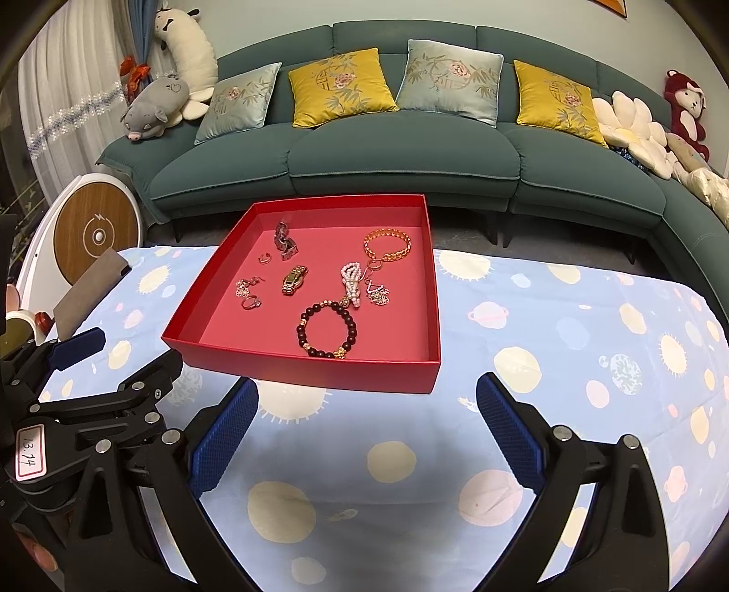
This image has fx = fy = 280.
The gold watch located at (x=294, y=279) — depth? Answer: 295 mm
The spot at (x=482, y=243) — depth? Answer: 939 mm
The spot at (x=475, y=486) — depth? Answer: 152 mm
